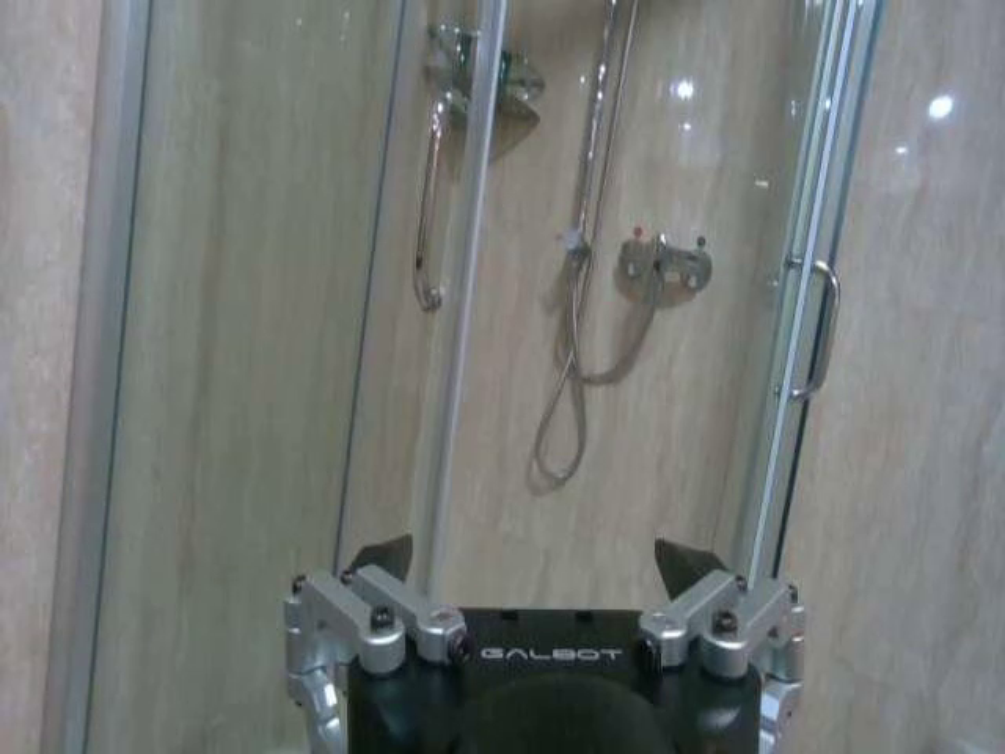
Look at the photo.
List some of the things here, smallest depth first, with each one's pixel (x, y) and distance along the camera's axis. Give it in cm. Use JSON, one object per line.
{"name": "metal door handle", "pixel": [818, 371], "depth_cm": 79.4}
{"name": "silver shower hose", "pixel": [580, 264], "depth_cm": 133.6}

